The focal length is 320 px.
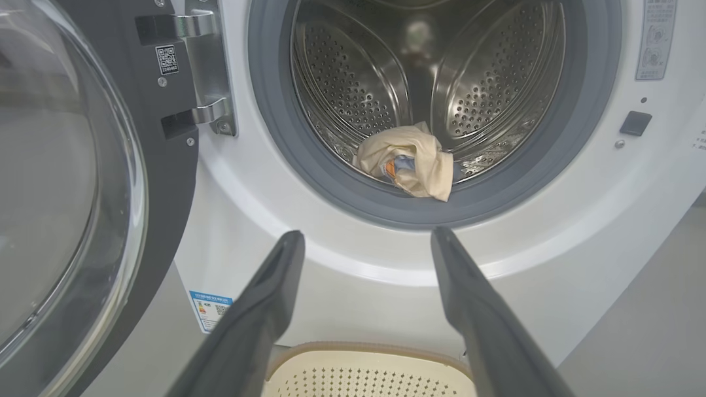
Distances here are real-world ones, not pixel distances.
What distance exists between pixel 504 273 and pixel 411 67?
0.381m

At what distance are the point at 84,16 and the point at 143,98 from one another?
2.36 inches

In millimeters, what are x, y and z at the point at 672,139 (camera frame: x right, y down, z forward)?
(290, -53, 257)

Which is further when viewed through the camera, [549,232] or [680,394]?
[680,394]

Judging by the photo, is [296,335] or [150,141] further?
[296,335]

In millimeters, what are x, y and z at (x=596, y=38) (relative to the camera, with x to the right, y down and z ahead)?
(196, -128, 230)

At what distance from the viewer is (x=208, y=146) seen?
13.34 inches

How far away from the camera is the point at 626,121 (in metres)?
0.267

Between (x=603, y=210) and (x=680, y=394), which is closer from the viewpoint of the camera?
(x=603, y=210)

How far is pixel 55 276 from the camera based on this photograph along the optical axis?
0.716ft

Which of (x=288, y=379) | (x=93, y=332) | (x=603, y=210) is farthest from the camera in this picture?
(x=288, y=379)

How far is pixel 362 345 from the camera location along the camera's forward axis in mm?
427

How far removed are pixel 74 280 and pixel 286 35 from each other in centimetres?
23.8

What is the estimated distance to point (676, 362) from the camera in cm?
53.6

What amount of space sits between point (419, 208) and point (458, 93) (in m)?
0.311

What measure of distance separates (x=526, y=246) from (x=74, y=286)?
1.352 ft

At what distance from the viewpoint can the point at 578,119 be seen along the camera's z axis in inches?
10.71

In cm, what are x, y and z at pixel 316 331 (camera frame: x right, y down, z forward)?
(-5.4, 20.3, 50.3)

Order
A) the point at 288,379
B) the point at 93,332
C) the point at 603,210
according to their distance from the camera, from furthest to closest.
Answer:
1. the point at 288,379
2. the point at 603,210
3. the point at 93,332

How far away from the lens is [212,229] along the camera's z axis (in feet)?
1.296

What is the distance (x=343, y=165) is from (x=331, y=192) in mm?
51

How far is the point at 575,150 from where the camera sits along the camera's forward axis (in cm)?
29.0

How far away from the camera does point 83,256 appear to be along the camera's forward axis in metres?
0.225
